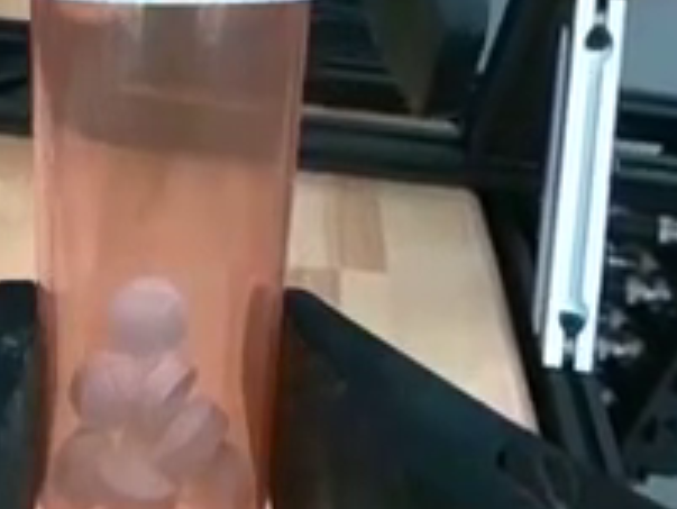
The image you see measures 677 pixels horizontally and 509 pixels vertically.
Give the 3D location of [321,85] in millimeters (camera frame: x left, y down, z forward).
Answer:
(10, -85, 556)

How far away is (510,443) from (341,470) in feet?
0.042

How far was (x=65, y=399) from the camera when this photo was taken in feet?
0.314

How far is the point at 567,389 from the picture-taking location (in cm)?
47.7

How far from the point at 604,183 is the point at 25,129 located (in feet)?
0.847

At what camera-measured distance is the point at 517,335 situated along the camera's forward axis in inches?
19.60

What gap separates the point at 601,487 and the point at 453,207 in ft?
1.567

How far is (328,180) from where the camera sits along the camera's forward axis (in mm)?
542

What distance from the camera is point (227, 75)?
0.288 feet

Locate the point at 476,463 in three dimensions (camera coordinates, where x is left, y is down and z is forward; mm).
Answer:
(-8, 13, 74)

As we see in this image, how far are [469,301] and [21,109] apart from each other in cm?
22.3

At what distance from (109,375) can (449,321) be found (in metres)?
0.403

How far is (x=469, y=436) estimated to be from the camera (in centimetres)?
7.8

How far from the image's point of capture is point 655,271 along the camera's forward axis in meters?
0.612

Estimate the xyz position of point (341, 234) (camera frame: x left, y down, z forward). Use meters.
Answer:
(0.001, -0.010, 0.517)

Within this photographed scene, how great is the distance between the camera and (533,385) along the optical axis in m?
0.483

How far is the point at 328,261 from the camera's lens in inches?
19.74
